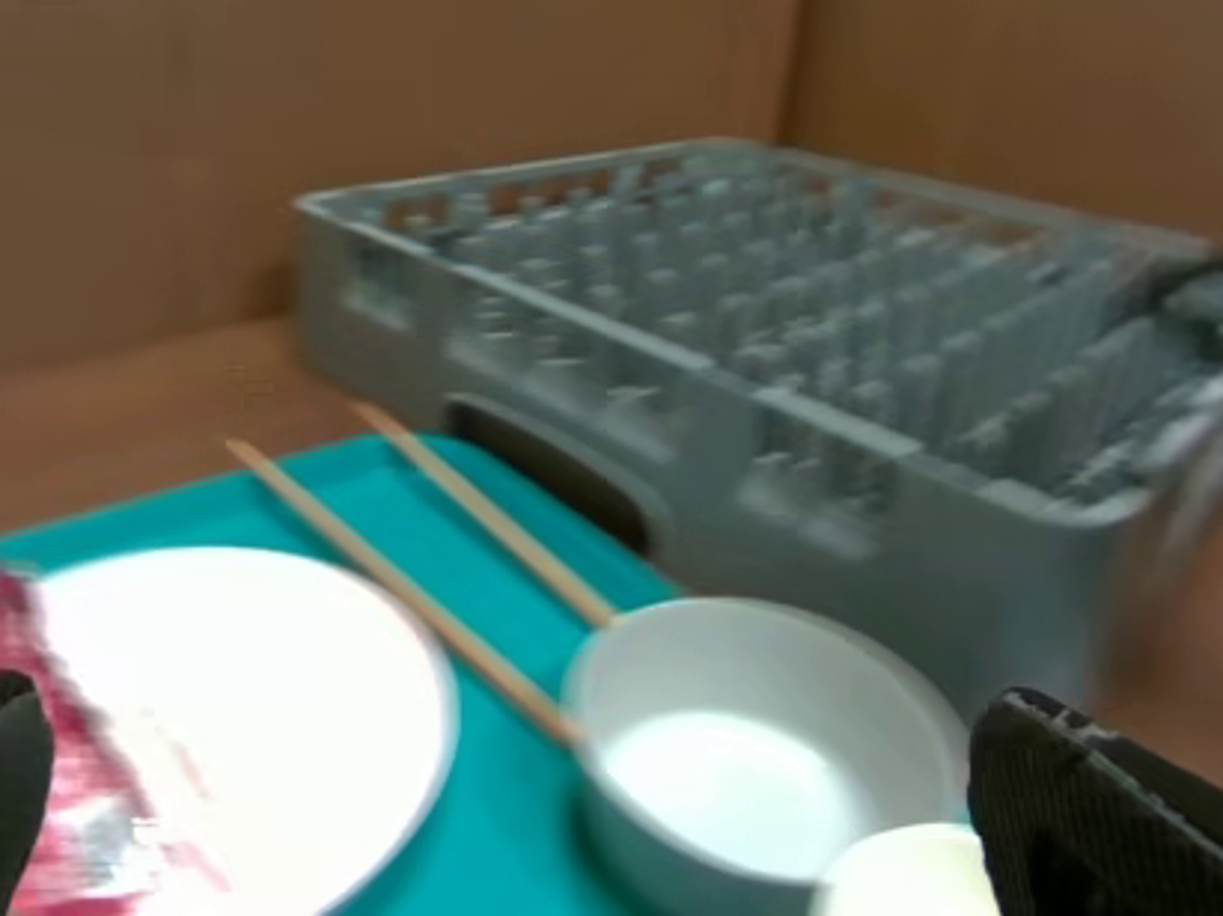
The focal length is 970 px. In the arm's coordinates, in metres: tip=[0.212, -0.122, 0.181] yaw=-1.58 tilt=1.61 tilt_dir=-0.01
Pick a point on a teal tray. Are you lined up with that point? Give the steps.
Teal tray: pixel (495, 858)
Spot straight below the gripper: below the image
Error right in the image ≈ 0.014 m
Error up in the image ≈ 0.142 m
Image right, in the arm's axes = (cos(yaw), sin(yaw)) = (cos(-1.58), sin(-1.58)) = (-0.009, -1.000)
Image up, in the arm's axes = (-sin(yaw), cos(yaw)) = (1.000, -0.009)
Move = error right · image right + error up · image up = 0.014 · (-0.009, -1.000) + 0.142 · (1.000, -0.009) = (0.142, -0.015) m
New position = tip + move = (0.212, -0.122) + (0.142, -0.015) = (0.354, -0.137) m
Distance to move = √(0.142² + (-0.015)²) = 0.143 m
Lined up (within 0.02 m)? 0.143 ≥ 0.02, so no
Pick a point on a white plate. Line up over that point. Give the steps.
White plate: pixel (230, 643)
Spot straight below the gripper: below the image
Error right in the image ≈ -0.091 m
Error up in the image ≈ 0.225 m
Image right, in the arm's axes = (cos(yaw), sin(yaw)) = (cos(-1.58), sin(-1.58)) = (-0.009, -1.000)
Image up, in the arm's axes = (-sin(yaw), cos(yaw)) = (1.000, -0.009)
Move = error right · image right + error up · image up = -0.091 · (-0.009, -1.000) + 0.225 · (1.000, -0.009) = (0.226, 0.089) m
New position = tip + move = (0.212, -0.122) + (0.226, 0.089) = (0.438, -0.033) m
Distance to move = √(0.226² + 0.089²) = 0.243 m
Lined up before moving (within 0.02 m)? 0.243 ≥ 0.02, so no
